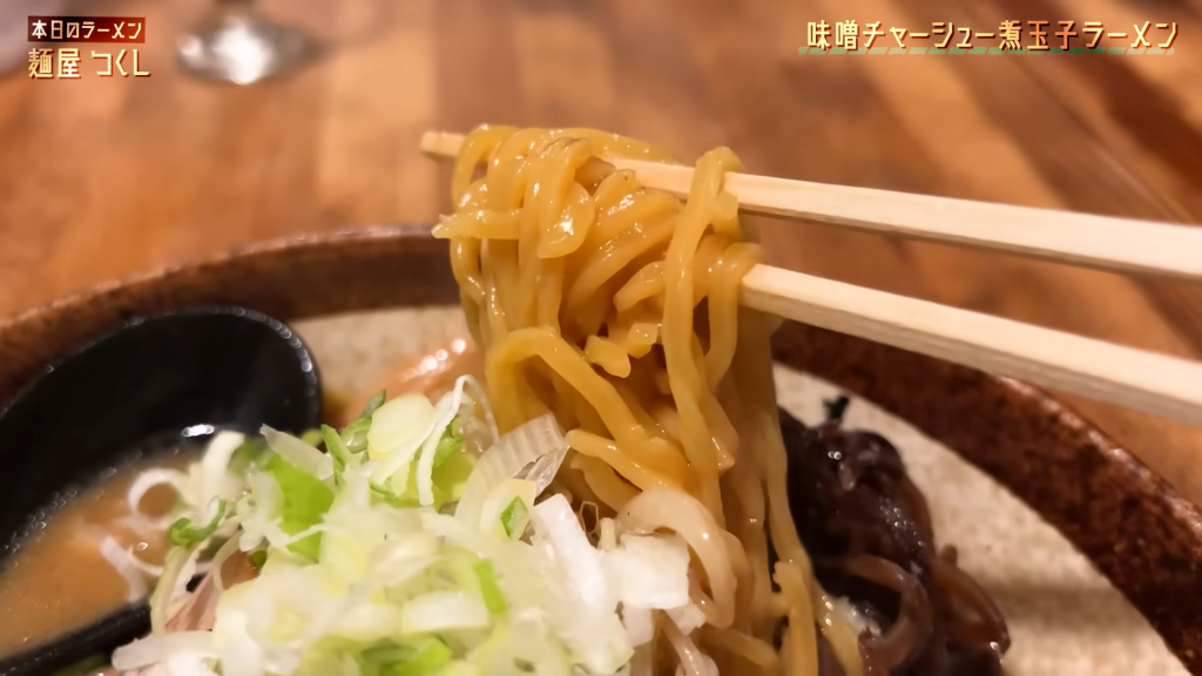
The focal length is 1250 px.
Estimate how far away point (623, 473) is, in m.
0.163
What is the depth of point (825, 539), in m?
0.196
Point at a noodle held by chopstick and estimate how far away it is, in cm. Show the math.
Position in the image: (642, 372)
Edges: (502, 127), (801, 675)
Apparent size = sqrt((801 - 502)**2 + (675 - 127)**2) = 624 px
Real size ~ 8.2 cm
Depth = focal length * real size / apparent size = 1250 * 8.2 / 624 = 16.4 cm
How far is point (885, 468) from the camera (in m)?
0.203
